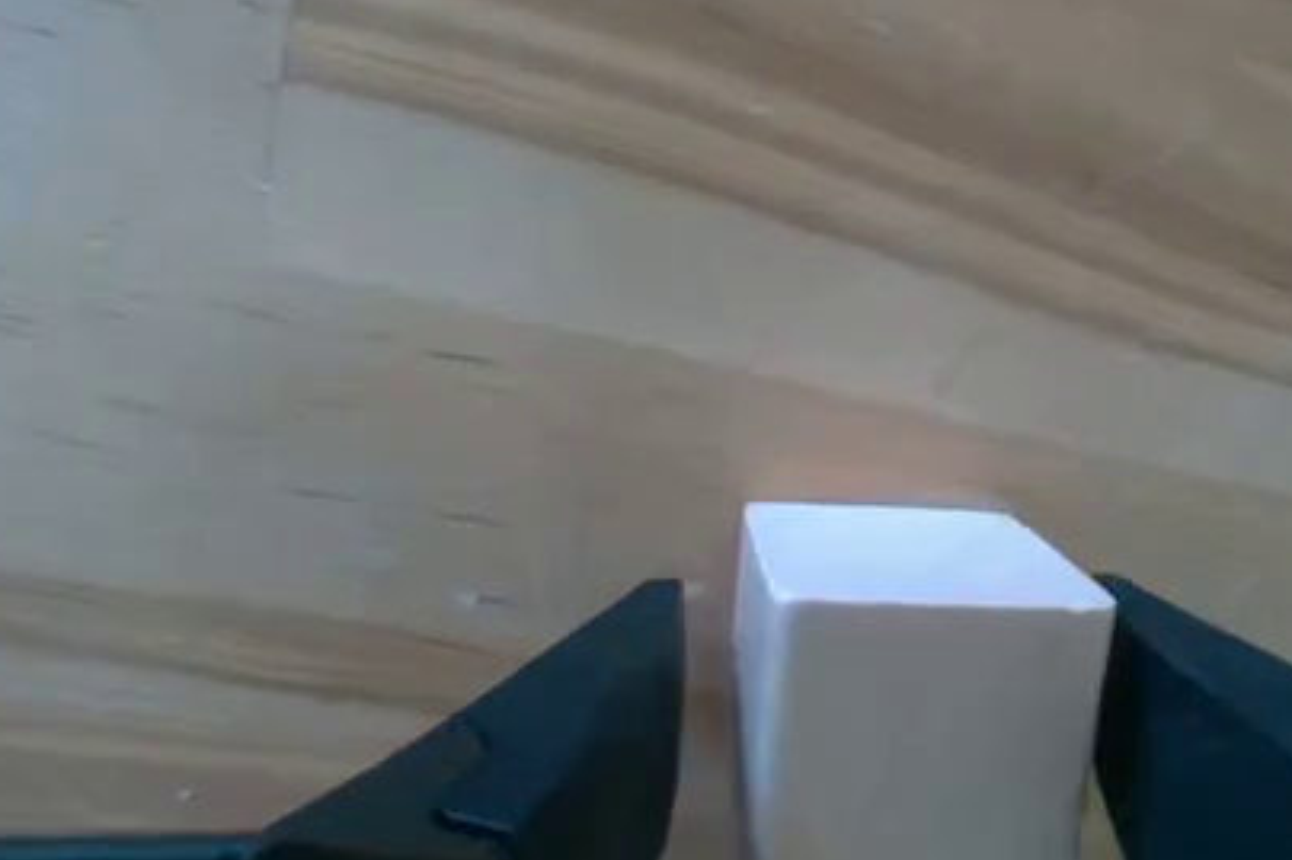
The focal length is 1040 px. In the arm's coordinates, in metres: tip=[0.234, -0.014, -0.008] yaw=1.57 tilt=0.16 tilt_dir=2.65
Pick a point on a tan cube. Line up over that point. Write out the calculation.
Tan cube: at (919, 743)
Going straight down, the gripper lands at: (895, 615)
Offset right in the image: about -0.002 m
Offset up in the image: about -0.002 m
Image right, in the arm's axes = (cos(yaw), sin(yaw)) = (cos(1.57), sin(1.57)) = (0.001, 1.000)
Image up, in the arm's axes = (-sin(yaw), cos(yaw)) = (-1.000, 0.001)
Move = offset right * image right + offset up * image up = -0.002 * (0.001, 1.000) + (-0.002) * (-1.000, 0.001) = (0.002, -0.002) m
Target = tip + move = (0.234, -0.014) + (0.002, -0.002) = (0.236, -0.016) m
Length of the move = sqrt(0.002^2 + (-0.002)^2) = 0.003 m
Lined up already (within 0.02 m)? 0.003 < 0.02, so yes
